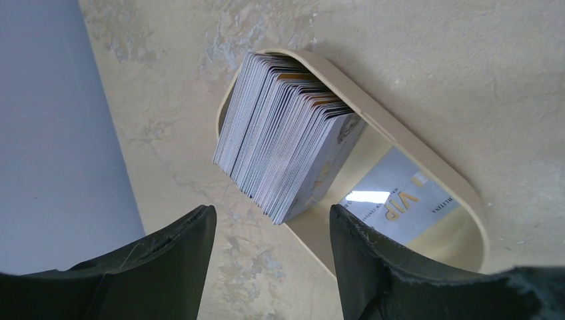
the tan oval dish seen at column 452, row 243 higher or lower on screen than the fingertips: Lower
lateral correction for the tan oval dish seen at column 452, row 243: Right
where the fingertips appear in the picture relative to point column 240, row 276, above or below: Above
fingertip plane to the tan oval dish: 0.6 cm
